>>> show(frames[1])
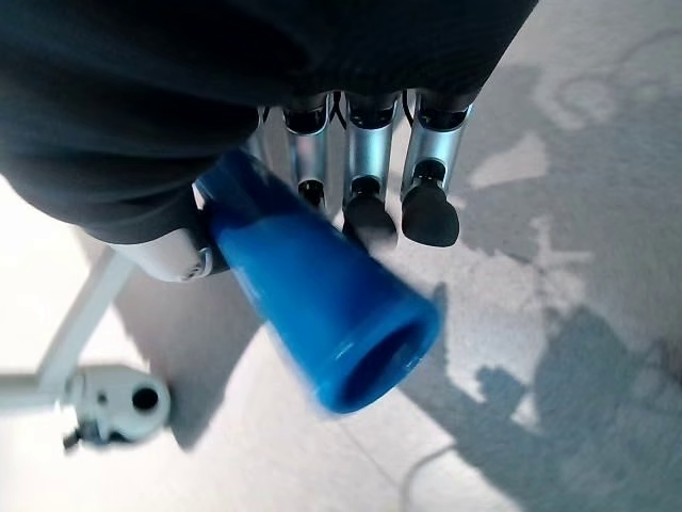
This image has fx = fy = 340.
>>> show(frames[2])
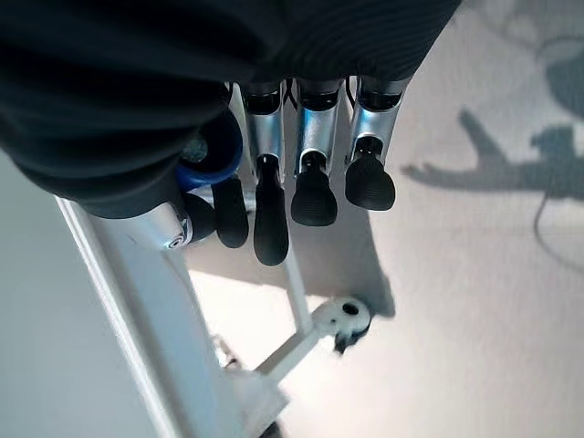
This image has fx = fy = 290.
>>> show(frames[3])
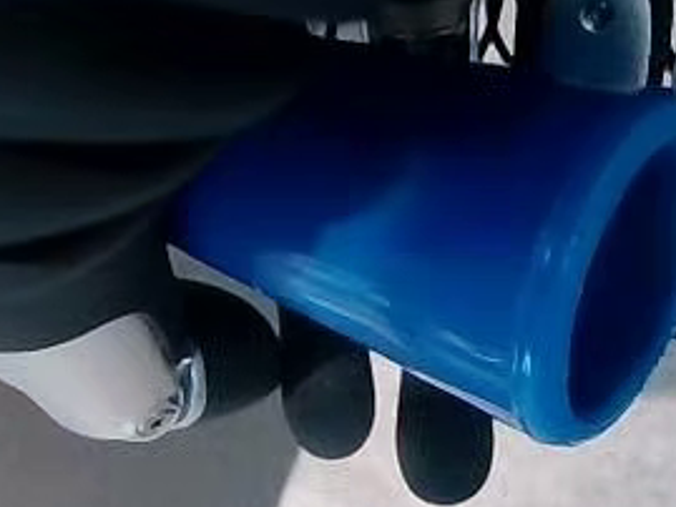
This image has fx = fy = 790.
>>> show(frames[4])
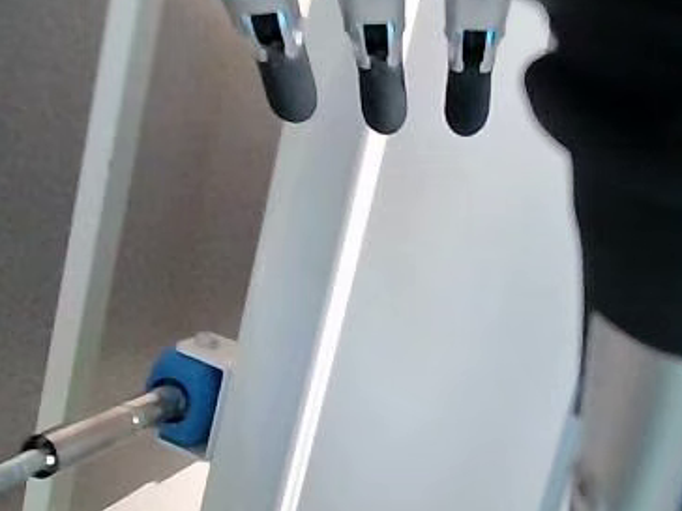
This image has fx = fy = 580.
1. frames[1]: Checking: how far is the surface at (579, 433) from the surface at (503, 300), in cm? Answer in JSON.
{"result_cm": 14.3}
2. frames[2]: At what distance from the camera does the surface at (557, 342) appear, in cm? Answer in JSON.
{"result_cm": 47.8}
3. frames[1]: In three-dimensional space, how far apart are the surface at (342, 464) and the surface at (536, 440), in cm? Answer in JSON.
{"result_cm": 21.6}
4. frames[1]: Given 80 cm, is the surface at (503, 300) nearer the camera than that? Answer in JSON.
{"result": true}
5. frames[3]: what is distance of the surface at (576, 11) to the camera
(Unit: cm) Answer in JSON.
{"result_cm": 10.6}
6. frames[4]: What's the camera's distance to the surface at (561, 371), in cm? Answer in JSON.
{"result_cm": 22.2}
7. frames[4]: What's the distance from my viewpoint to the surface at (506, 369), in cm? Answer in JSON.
{"result_cm": 23.1}
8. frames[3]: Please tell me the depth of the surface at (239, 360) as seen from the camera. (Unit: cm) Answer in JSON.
{"result_cm": 12.0}
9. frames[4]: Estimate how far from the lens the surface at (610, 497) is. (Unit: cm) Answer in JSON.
{"result_cm": 7.6}
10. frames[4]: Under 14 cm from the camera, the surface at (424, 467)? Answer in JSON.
{"result": false}
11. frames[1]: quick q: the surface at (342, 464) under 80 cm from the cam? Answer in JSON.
{"result": true}
